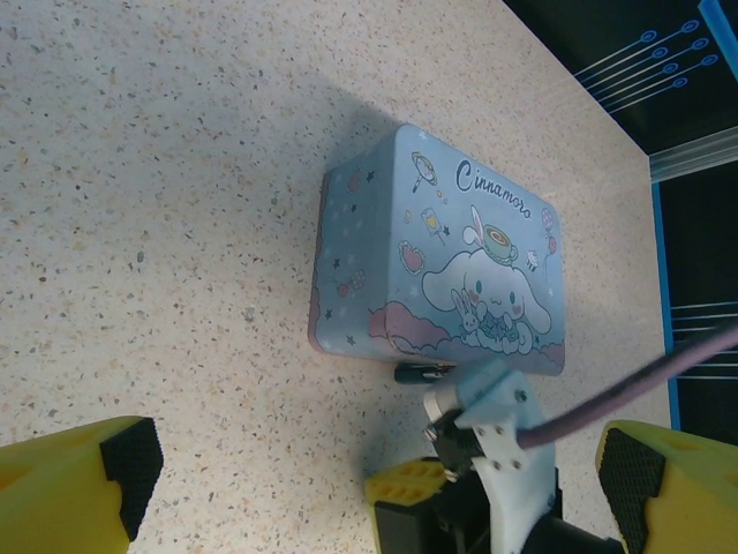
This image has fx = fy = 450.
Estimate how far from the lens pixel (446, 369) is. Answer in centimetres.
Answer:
around 28.3 centimetres
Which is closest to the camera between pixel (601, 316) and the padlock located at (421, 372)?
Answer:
the padlock located at (421, 372)
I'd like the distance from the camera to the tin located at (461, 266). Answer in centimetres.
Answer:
around 26.1 centimetres
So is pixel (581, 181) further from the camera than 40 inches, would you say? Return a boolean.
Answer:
false
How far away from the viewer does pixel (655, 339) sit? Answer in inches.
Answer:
around 25.2 inches
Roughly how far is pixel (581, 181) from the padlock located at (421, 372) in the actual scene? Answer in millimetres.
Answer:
around 400 millimetres
